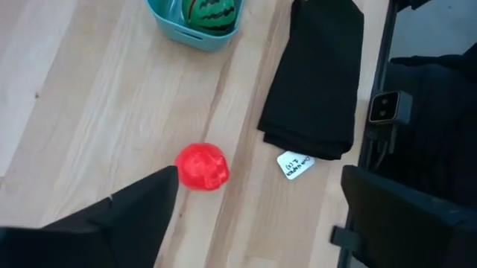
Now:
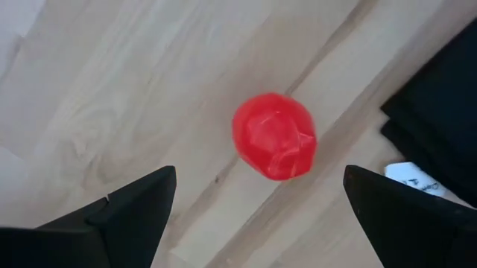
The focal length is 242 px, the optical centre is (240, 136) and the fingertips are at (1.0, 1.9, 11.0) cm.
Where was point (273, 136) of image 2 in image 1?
[200, 166]
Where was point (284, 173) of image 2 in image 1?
[216, 184]
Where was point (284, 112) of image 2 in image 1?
[201, 151]
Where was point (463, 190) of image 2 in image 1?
[320, 154]
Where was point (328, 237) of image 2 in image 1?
[268, 219]
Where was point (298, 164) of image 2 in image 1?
[221, 175]
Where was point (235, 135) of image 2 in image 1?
[179, 176]
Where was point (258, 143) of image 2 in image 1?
[193, 173]
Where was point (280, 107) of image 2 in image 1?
[198, 149]
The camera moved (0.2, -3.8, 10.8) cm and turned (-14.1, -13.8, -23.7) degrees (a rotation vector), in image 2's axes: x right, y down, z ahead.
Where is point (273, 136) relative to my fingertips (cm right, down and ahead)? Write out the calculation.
Same point in image 1: (200, 166)
Lens distortion: small
With the camera's turn undone = (200, 166) rotated by (14.1, 13.8, 23.7) degrees = (261, 101)
Disparity in y = 101 − 136 = -35 px
Pixels from centre = 101 − 136 = -35 px
Depth = (focal length × move down − pixels from centre × move ahead) / disparity = (242 × (-3.8) − (-35) × 10.8) / (-35) = (-919.6 − (-378)) / (-35) = -541.6 / (-35) = 15.5 cm
Right of the camera = (x − centre x) × depth / focal length = (273 − 240) × 15.5 / 242 = 2.1 cm
Down from the camera = (y − centre y) × depth / focal length = (136 − 136) × 15.5 / 242 = 0.0 cm
From the fingertips = (right, down, depth) − fingertips = (2.1, 0.0, 15.5) − (1.0, 1.9, 11.0) = (1.1, -1.9, 4.5) cm
Between the fingers? no
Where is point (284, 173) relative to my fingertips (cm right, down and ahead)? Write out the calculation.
Same point in image 1: (216, 184)
Lens distortion: small
With the camera's turn undone = (216, 184) rotated by (14.1, 13.8, 23.7) degrees = (268, 124)
Disparity in y = 124 − 173 = -49 px
Pixels from centre = 124 − 136 = -12 px
Depth = (focal length × move down − pixels from centre × move ahead) / disparity = (242 × (-3.8) − (-12) × 10.8) / (-49) = (-919.6 − (-129.6)) / (-49) = -790 / (-49) = 16.1 cm
Right of the camera = (x − centre x) × depth / focal length = (284 − 240) × 16.1 / 242 = 2.9 cm
Down from the camera = (y − centre y) × depth / focal length = (173 − 136) × 16.1 / 242 = 2.5 cm
From the fingertips = (right, down, depth) − fingertips = (2.9, 2.5, 16.1) − (1.0, 1.9, 11.0) = (1.9, 0.6, 5.1) cm
Between the fingers? no
